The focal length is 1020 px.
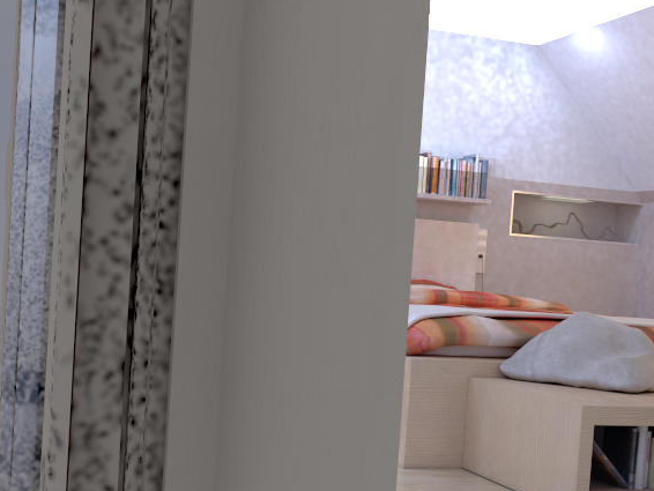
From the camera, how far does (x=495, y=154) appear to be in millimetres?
6835

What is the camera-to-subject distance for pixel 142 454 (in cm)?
106

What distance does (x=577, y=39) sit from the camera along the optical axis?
21.6 feet

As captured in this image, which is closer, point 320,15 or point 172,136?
point 320,15

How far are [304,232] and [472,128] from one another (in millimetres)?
6064

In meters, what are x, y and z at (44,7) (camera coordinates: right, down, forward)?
(-0.52, -0.44, 1.90)

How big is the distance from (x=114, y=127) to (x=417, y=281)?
5464 mm

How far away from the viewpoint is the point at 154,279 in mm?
1069

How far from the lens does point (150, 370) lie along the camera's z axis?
1064 mm

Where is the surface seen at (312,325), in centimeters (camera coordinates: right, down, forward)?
(-1, 6, 80)

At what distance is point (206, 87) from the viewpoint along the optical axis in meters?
1.05

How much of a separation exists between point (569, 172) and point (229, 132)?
6225 millimetres

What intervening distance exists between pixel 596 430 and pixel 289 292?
2798 mm

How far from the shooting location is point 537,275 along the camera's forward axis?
6952mm

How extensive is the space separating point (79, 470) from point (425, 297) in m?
4.45

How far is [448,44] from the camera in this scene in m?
6.72

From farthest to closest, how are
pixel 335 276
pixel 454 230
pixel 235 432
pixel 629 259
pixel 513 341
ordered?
pixel 629 259 > pixel 454 230 > pixel 513 341 > pixel 235 432 > pixel 335 276

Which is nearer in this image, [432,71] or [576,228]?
[432,71]

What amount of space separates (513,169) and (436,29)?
1046 mm

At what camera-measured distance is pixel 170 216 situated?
1.07 metres

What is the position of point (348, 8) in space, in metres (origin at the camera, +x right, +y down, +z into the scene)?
(0.02, -0.18, 0.78)

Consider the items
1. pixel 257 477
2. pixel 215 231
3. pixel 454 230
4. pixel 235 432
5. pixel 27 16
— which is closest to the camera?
pixel 257 477

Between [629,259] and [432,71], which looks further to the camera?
[629,259]
